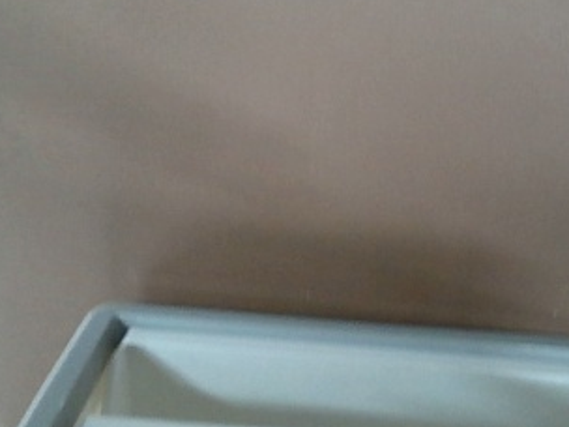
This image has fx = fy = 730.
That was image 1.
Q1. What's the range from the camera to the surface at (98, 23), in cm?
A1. 33.2

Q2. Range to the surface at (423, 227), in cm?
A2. 35.1

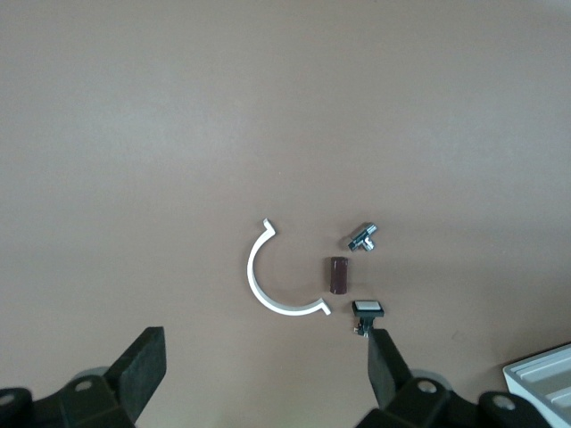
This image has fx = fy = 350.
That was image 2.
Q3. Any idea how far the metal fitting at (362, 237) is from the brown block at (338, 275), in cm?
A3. 7.7

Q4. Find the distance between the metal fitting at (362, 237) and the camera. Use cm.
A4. 59.3

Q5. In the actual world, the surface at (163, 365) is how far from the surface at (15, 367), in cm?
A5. 68.9

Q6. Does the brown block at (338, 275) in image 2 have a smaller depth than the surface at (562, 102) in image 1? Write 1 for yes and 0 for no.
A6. 0

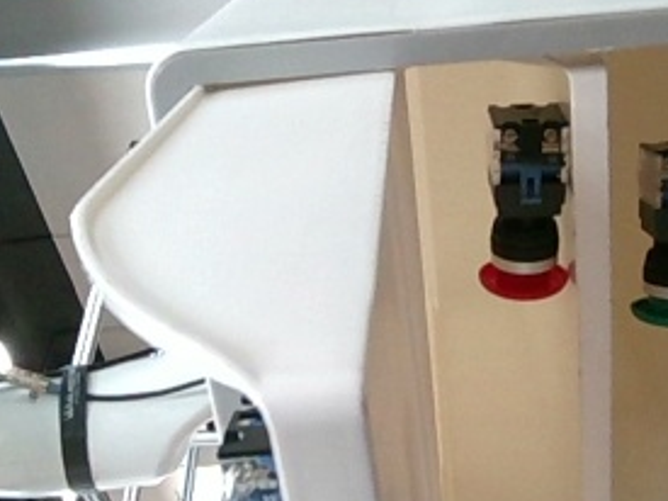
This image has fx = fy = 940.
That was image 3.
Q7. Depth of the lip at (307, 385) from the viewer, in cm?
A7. 11.9

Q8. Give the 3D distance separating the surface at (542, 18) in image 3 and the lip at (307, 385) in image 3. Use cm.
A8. 19.4

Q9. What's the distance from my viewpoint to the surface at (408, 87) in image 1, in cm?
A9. 32.6

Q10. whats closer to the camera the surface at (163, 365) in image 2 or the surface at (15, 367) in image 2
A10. surface at (163, 365) in image 2

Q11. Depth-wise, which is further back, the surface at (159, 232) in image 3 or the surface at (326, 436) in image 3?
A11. surface at (159, 232) in image 3

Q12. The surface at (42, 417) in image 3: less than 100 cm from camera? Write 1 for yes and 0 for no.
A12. 1

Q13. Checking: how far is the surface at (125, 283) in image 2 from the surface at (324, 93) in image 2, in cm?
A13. 48.1

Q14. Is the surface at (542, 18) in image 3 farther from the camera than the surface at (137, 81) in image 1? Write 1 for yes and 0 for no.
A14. 0

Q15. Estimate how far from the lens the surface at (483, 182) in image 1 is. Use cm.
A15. 33.9

